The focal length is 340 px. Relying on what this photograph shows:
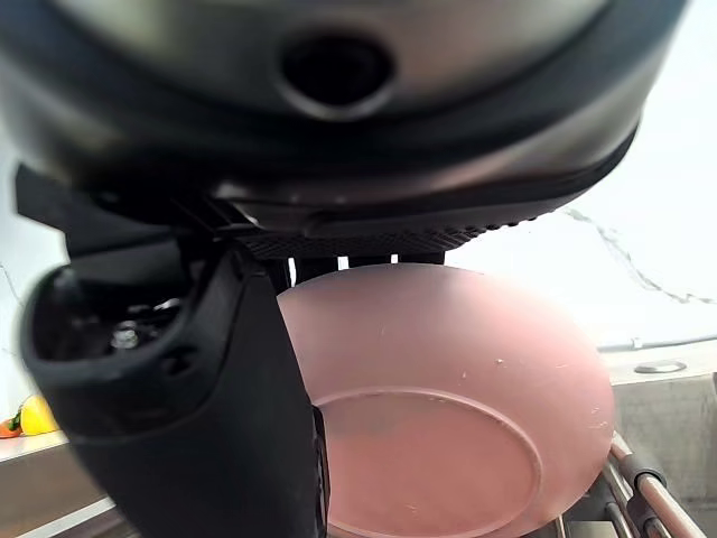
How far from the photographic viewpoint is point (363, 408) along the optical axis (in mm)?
111

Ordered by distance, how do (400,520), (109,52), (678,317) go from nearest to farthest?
(109,52) < (400,520) < (678,317)

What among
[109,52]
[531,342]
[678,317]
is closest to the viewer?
[109,52]

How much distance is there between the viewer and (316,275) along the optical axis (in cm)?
11.5

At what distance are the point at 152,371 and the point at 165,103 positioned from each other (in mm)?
36

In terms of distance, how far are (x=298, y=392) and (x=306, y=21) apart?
0.07 m

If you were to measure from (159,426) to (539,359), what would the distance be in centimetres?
10.6

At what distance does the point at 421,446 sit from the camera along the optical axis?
11.8cm

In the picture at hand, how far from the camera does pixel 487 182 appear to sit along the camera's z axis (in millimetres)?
55

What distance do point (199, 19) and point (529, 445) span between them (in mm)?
139

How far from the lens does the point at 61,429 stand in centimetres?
4.7

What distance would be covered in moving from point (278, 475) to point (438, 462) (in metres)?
0.08

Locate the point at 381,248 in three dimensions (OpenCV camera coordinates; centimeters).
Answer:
(0.7, -0.9, 9.1)

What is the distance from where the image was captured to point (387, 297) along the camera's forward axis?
4.11 inches

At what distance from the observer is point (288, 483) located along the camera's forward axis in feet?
0.23

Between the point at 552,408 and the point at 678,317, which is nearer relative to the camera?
the point at 552,408

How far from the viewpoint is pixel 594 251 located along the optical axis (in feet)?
1.20

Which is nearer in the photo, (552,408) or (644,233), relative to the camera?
(552,408)

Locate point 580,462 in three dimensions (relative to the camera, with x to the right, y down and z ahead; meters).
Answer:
(0.083, 0.067, 0.125)

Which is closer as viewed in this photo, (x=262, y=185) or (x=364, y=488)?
(x=262, y=185)

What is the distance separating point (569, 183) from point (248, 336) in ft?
0.20

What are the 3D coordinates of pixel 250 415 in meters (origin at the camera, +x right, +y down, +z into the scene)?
(-0.018, 0.023, 0.058)

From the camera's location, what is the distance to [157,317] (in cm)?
5.3
